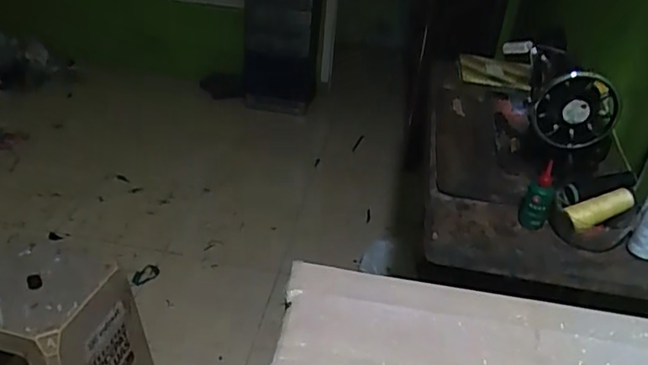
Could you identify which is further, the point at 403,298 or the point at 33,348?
the point at 33,348

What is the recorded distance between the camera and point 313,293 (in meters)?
0.77

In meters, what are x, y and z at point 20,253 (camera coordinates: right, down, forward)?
(-0.721, 0.169, 1.344)

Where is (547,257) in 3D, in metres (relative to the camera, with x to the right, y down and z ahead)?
(0.355, 0.119, 0.896)

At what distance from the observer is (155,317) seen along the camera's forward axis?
5.595 ft

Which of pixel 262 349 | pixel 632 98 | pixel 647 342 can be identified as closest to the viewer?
pixel 647 342

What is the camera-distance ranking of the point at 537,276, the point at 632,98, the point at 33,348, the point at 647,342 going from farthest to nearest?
the point at 632,98
the point at 33,348
the point at 537,276
the point at 647,342

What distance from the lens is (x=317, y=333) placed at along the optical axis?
71.4 centimetres

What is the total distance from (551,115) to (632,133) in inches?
14.29

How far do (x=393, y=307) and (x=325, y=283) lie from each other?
9.8 cm

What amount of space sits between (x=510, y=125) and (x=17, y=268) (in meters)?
1.19

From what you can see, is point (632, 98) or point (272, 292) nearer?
point (632, 98)

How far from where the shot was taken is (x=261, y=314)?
70.51 inches

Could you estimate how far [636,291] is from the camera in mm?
860

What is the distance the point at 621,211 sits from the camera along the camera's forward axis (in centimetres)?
90.1

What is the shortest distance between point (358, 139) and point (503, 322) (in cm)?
215.1

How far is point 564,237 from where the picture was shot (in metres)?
0.91

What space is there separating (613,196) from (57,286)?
111.1cm

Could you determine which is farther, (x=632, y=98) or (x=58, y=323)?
(x=632, y=98)

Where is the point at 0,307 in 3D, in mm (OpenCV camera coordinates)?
(-668, 258, 1169)

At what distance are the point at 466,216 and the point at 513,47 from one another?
46.2 centimetres

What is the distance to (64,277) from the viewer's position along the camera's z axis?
4.132 feet

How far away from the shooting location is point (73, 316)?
1.15 metres
